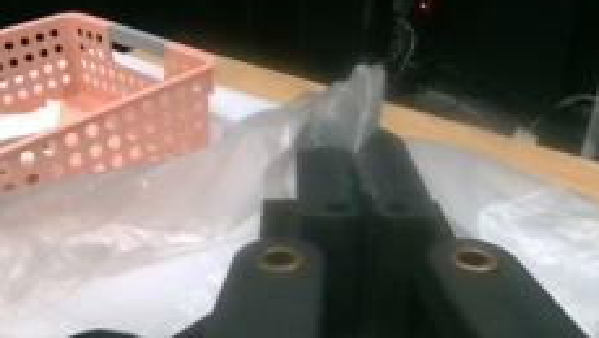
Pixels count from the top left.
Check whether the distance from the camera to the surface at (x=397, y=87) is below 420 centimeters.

yes

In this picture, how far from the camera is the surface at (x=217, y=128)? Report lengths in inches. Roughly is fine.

20 inches

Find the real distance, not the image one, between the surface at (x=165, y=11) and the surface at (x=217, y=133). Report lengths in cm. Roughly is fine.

113 centimeters

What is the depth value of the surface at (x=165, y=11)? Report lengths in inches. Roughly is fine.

60 inches

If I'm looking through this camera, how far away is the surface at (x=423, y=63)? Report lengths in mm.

2061 millimeters

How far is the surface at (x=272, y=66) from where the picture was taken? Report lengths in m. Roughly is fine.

1.67 meters

